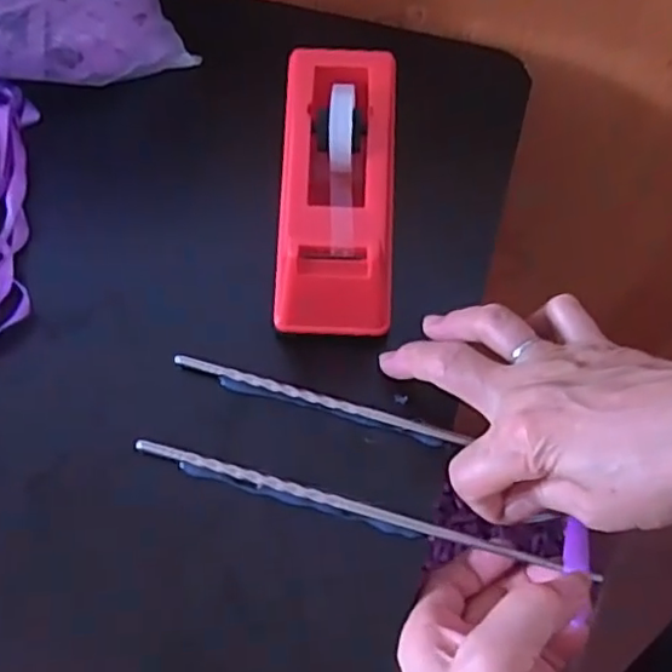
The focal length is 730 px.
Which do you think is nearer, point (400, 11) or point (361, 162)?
point (361, 162)

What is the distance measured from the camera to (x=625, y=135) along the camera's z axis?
0.58 meters

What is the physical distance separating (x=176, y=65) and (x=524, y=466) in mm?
366

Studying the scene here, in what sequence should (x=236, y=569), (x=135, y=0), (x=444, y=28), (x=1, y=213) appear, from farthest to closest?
1. (x=444, y=28)
2. (x=135, y=0)
3. (x=1, y=213)
4. (x=236, y=569)

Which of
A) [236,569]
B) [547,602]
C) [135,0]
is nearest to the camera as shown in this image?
[547,602]

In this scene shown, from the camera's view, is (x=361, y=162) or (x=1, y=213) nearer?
(x=361, y=162)

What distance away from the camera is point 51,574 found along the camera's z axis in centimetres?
33.0

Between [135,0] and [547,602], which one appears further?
[135,0]

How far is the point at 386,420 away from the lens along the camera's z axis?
0.37m

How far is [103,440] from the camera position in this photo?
14.12 inches

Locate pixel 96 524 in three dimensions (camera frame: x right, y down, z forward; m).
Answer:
(-0.111, 0.087, 0.340)

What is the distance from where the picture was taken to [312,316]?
14.67 inches

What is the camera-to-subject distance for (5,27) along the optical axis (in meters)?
0.43

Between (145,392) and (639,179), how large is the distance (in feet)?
1.50

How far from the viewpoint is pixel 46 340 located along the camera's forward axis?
1.295 ft

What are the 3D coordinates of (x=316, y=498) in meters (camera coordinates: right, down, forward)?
(-0.009, 0.076, 0.344)

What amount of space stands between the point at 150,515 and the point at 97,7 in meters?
0.32

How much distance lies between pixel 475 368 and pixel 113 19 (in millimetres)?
329

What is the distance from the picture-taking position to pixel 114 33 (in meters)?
0.47

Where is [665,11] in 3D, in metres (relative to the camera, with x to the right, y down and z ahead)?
(0.219, -0.215, 0.487)

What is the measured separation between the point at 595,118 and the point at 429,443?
0.34 meters

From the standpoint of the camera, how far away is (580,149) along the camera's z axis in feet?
1.98

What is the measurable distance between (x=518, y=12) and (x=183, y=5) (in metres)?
0.24
